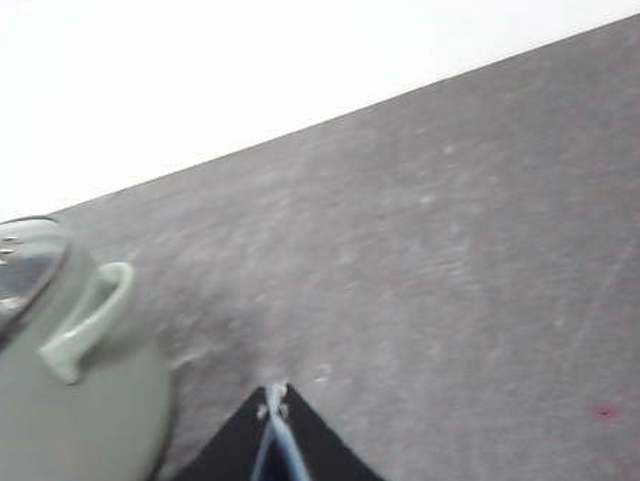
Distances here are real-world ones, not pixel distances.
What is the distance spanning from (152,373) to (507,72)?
50.2 cm

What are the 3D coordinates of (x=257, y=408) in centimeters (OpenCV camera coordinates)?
(-1.1, 3.0, 11.6)

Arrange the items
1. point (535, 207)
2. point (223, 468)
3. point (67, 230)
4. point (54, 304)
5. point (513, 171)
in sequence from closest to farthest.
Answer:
1. point (223, 468)
2. point (54, 304)
3. point (67, 230)
4. point (535, 207)
5. point (513, 171)

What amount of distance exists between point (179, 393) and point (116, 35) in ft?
1.708

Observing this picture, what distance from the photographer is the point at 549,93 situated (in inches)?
24.19

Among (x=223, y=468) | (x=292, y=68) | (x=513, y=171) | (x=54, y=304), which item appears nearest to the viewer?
(x=223, y=468)

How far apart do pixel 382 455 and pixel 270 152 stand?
1.698 feet

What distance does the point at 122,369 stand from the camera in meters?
0.343

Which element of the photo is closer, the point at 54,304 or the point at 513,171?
the point at 54,304

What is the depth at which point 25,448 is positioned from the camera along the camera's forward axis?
0.956 feet

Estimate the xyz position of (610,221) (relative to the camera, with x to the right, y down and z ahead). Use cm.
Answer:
(17.9, -1.1, 42.0)

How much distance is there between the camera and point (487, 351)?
1.193 ft

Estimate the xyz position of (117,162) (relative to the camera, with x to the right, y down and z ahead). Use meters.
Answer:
(-0.280, -0.108, 0.894)

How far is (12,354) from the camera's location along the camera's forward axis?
291 mm

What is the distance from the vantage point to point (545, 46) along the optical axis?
71.7cm

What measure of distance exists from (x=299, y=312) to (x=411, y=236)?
0.105 metres

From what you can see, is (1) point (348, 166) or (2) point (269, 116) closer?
(1) point (348, 166)

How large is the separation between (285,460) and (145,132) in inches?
31.98

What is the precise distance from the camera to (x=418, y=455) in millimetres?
320

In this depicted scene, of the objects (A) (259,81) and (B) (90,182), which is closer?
(A) (259,81)

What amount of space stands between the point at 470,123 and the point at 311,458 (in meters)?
0.569

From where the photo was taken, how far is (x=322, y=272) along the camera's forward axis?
50.6 cm

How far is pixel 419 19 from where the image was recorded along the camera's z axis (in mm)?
732
